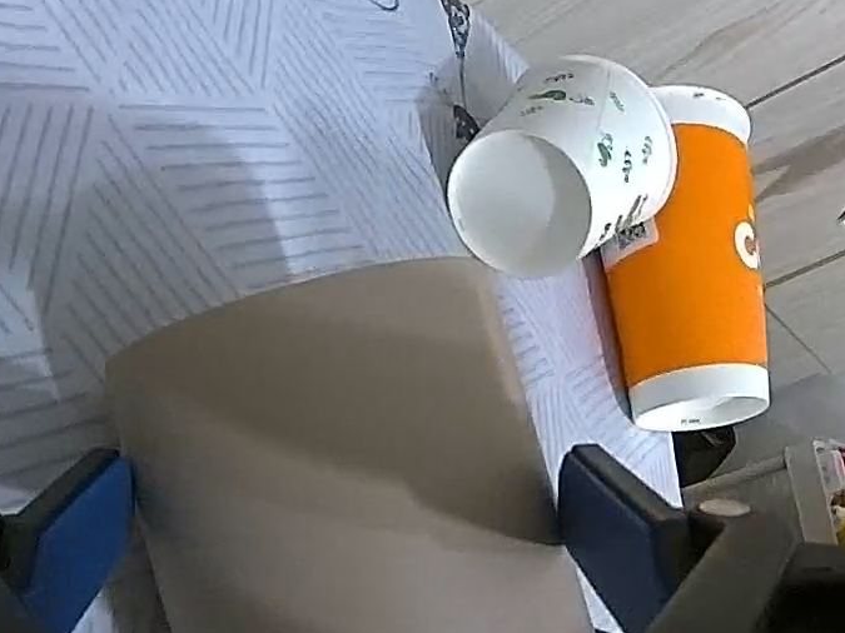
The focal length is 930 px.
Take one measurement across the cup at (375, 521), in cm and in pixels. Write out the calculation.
Physical span ≈ 6.5 cm
Edge pixels: (157, 583), (547, 473)
Span in the image = √((547 − 157)² + (583 − 473)²) = 405 px
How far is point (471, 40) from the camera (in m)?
0.383
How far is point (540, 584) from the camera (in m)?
0.134
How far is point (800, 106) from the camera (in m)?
0.766
